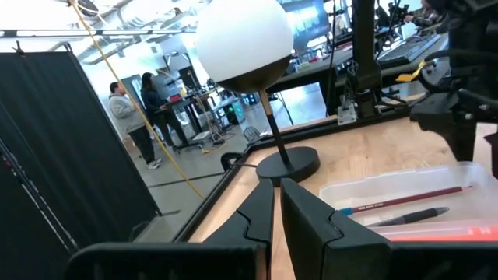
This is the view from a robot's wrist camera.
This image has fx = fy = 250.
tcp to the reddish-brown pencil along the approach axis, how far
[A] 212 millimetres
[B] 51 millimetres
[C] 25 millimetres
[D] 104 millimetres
[A]
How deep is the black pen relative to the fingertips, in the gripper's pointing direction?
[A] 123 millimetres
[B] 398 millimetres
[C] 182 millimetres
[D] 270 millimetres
[C]
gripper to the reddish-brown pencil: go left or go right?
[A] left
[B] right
[B]
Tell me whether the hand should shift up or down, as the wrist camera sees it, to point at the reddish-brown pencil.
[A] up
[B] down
[B]
